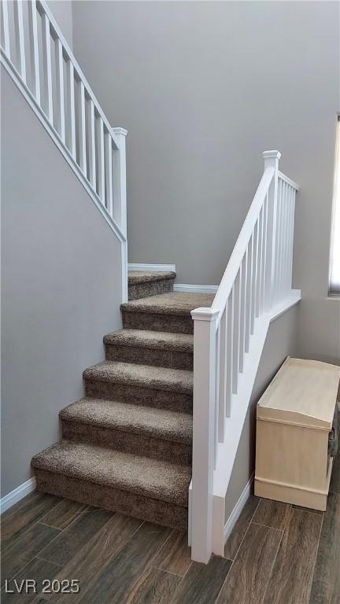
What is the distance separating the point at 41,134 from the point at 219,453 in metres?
1.84

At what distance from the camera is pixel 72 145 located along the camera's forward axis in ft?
8.76

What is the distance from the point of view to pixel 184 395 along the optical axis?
2.57 meters

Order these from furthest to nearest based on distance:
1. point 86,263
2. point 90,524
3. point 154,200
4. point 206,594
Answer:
point 154,200, point 86,263, point 90,524, point 206,594

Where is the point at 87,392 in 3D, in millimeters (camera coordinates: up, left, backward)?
(-574, 524, -2893)

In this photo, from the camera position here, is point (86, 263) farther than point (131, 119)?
No

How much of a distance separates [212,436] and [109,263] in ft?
4.96

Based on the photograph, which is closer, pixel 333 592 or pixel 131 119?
pixel 333 592

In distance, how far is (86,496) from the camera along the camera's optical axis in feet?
7.77

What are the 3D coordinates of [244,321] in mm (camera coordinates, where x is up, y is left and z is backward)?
(-101, -388, -2367)

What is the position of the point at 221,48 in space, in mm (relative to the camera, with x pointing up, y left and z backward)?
(2038, -414, -3646)

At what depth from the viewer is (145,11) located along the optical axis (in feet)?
12.8

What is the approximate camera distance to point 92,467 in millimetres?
2365

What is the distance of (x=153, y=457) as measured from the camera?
244 centimetres

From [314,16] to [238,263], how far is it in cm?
236

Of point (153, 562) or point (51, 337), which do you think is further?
point (51, 337)

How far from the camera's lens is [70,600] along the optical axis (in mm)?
1750

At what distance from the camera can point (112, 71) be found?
4.10 m

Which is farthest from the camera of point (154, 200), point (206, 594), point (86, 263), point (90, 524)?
point (154, 200)

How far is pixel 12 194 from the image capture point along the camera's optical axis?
221 centimetres

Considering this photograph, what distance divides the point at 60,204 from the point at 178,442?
145cm

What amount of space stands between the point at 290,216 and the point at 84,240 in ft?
5.19

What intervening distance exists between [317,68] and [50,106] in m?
2.08
